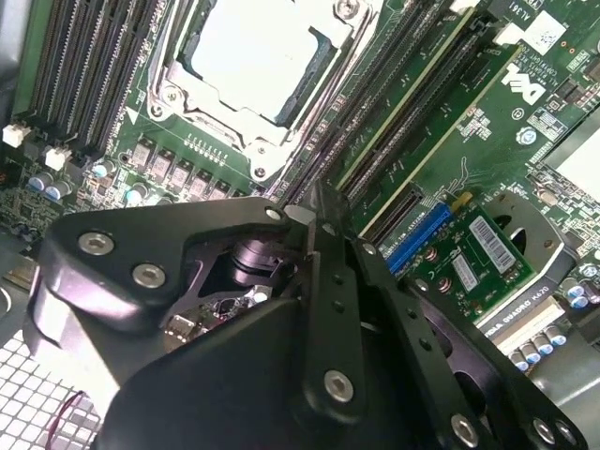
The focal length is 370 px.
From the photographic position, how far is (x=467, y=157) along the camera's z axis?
6.83 inches

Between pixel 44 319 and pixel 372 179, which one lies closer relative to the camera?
pixel 44 319

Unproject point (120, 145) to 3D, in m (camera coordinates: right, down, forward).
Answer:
(-0.088, -0.038, 0.183)

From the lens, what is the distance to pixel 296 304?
9.0 centimetres

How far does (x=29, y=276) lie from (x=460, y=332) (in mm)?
212

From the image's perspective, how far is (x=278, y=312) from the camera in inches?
3.32

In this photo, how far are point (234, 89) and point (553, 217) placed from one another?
0.548 ft

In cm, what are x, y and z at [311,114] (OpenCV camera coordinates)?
(0.6, -4.8, 16.6)

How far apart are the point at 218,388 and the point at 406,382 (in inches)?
1.56

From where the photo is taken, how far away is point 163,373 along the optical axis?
0.059 metres

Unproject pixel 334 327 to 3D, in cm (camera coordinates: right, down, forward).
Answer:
(0.8, 2.2, 7.9)

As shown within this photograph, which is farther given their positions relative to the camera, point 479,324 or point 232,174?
point 232,174

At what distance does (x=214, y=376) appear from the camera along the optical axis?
0.063 metres

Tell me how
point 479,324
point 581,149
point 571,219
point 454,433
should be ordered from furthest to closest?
1. point 571,219
2. point 581,149
3. point 479,324
4. point 454,433

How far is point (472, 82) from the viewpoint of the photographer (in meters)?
0.140

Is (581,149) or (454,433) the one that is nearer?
(454,433)

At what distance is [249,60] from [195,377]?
0.130 meters

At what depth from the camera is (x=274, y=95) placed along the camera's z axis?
0.160 meters

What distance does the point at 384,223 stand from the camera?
19.0 cm

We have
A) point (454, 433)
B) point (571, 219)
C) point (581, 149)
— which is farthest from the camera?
point (571, 219)

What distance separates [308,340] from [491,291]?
0.089 metres

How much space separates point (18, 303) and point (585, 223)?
29.2cm

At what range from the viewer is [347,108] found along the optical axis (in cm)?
16.5
